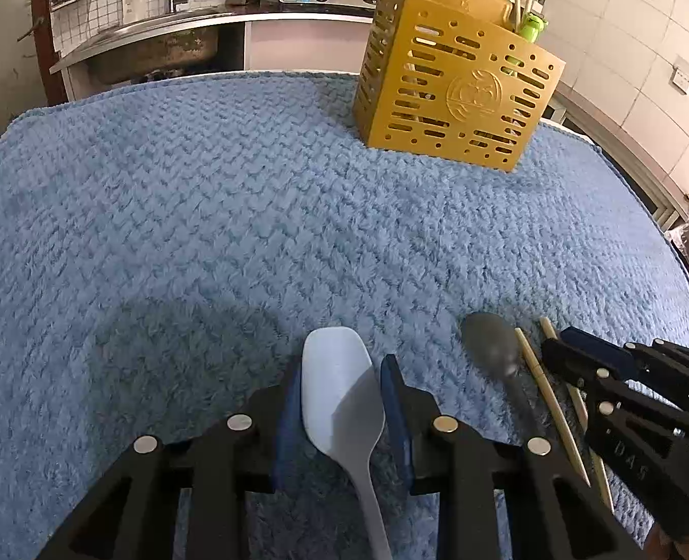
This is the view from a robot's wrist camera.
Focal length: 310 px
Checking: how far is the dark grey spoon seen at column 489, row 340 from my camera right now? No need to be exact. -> Around 15 cm.
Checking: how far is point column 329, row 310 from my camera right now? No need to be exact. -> Around 15 cm.
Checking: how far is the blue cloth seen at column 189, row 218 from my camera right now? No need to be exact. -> Around 17 cm.
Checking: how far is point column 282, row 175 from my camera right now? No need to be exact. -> Around 20 cm.
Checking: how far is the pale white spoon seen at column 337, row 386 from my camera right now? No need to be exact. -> Around 11 cm.
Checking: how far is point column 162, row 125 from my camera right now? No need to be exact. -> Around 22 cm.
